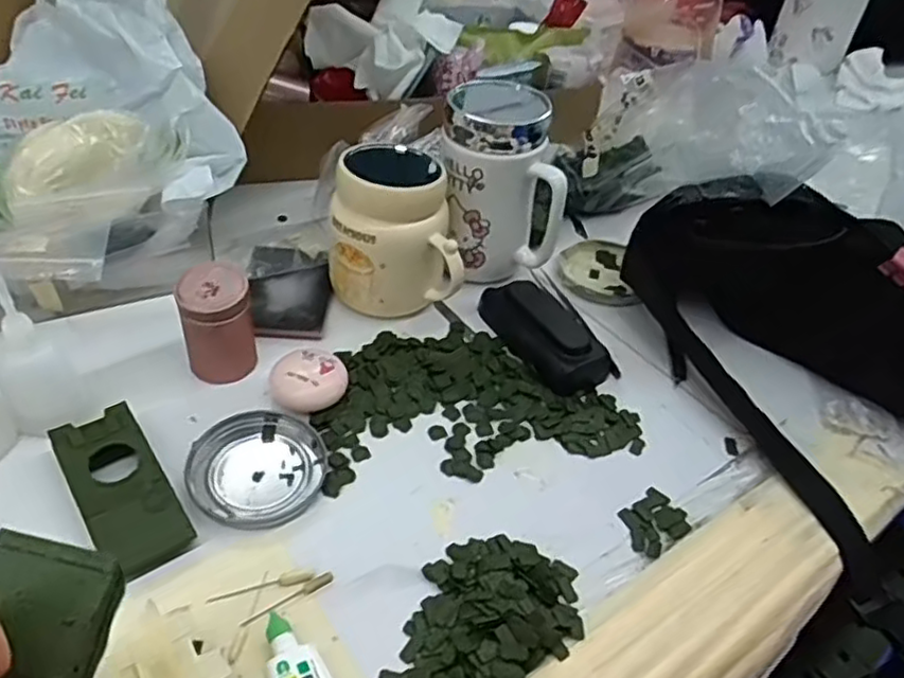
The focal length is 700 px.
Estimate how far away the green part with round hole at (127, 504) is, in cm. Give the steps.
Edges: (66, 423), (142, 575)
Physical size ≈ 9.4 cm
Size in the image = √((142 - 66)² + (575 - 423)²) = 170 px
Depth = focal length · physical size / size in the image = 700 · 9.4 / 170 = 38.7 cm
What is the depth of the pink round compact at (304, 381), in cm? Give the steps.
Edges: (268, 381), (349, 381)
Physical size ≈ 5.2 cm
Size in the image = 349 - 268 = 81 px
Depth = focal length · physical size / size in the image = 700 · 5.2 / 81 = 44.9 cm
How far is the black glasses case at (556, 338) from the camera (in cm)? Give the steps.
Edges: (490, 286), (593, 389)
Physical size ≈ 10.5 cm
Size in the image = √((593 - 490)² + (389 - 286)²) = 146 px
Depth = focal length · physical size / size in the image = 700 · 10.5 / 146 = 50.3 cm
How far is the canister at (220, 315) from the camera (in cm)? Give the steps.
Edges: (207, 262), (229, 383)
Physical size ≈ 8.1 cm
Size in the image = √((229 - 207)² + (383 - 262)²) = 123 px
Depth = focal length · physical size / size in the image = 700 · 8.1 / 123 = 46.1 cm
